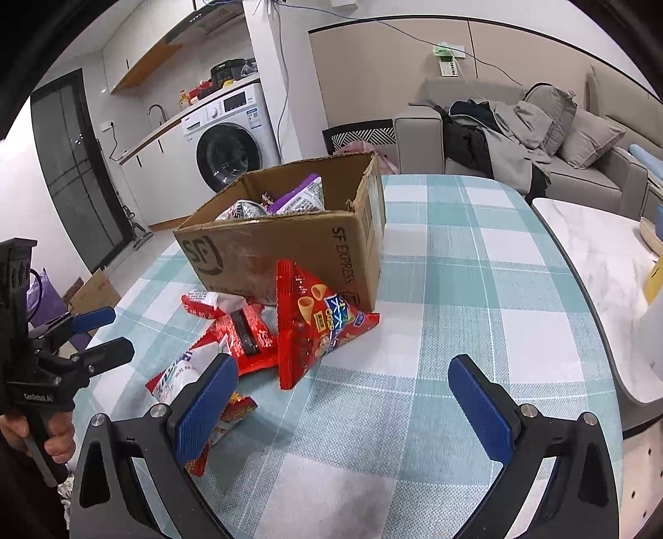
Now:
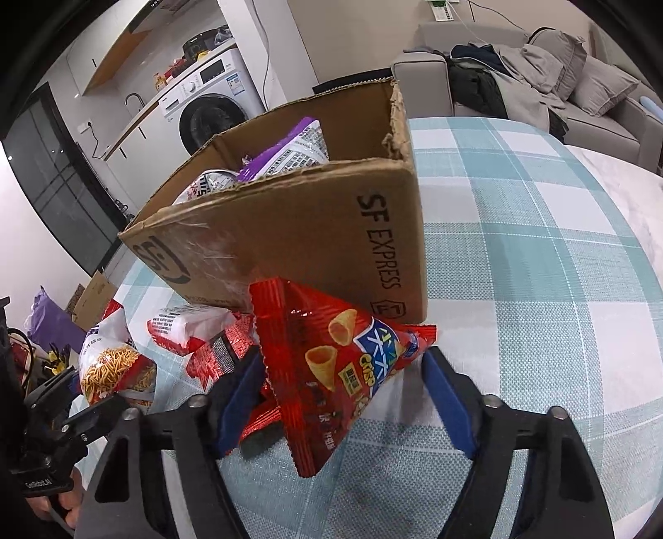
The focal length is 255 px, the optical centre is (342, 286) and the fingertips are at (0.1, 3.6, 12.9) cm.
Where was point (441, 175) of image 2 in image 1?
[406, 222]
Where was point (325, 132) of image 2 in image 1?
[324, 187]
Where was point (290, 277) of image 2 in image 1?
[296, 262]
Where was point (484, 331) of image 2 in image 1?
[413, 321]
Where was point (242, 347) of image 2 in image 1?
[253, 319]
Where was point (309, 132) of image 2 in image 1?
[313, 186]
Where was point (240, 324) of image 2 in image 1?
[252, 305]
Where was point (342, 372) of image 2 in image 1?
[315, 314]
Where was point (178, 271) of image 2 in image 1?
[214, 264]
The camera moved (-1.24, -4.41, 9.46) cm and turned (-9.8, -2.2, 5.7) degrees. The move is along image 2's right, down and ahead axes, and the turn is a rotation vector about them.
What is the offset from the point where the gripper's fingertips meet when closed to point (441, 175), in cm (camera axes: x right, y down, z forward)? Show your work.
Same point in image 1: (406, 222)
Lens distortion: too large to triangulate
Estimated depth ≈ 25.7 cm
Right of the camera ≈ 11.3 cm
Down from the camera ≈ -12.8 cm
From the fingertips = (right, down, depth) - fingertips = (11.3, -12.8, 25.7) - (0.1, 3.6, 12.9) = (11.2, -16.4, 12.8) cm
Would the fingertips close on that exact spot? no
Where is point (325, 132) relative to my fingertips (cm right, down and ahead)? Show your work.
Same point in image 1: (324, 187)
Lens distortion: too large to triangulate
Estimated depth ≈ 22.2 cm
Right of the camera ≈ -1.7 cm
Down from the camera ≈ -15.5 cm
From the fingertips = (right, down, depth) - fingertips = (-1.7, -15.5, 22.2) - (0.1, 3.6, 12.9) = (-1.8, -19.1, 9.3) cm
Would the fingertips close on that exact spot? no
